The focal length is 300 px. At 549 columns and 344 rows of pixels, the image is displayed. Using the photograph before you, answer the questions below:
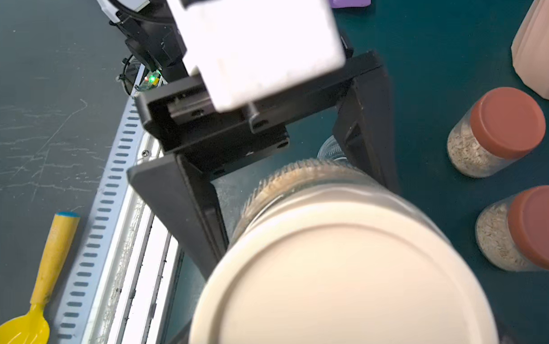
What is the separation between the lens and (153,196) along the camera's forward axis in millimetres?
138

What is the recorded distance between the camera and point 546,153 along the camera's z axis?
39.4cm

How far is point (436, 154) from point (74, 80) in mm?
594

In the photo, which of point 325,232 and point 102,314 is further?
point 102,314

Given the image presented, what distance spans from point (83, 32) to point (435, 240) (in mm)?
685

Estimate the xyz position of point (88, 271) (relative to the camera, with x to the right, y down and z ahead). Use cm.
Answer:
(-23.6, 12.0, 45.9)

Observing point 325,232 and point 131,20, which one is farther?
point 131,20

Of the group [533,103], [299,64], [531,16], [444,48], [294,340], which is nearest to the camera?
[299,64]

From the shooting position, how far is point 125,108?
1.742 feet

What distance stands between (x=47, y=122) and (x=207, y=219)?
0.518 metres

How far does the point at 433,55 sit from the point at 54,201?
0.622 metres

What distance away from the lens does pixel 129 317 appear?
434mm

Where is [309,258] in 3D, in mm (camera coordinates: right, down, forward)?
(10, 20, 78)

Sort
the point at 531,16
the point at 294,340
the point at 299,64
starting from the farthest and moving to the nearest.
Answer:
the point at 531,16 > the point at 294,340 > the point at 299,64

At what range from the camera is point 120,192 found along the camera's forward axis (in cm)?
48.8

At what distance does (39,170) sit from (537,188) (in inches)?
26.17

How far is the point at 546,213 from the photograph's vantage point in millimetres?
275

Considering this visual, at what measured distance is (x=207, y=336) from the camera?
0.083 m

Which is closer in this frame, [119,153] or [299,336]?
[299,336]

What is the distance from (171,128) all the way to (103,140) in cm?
42.9

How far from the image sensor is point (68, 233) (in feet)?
1.478

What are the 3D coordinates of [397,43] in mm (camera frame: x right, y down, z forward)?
(219, -213, 495)

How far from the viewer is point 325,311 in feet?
0.255
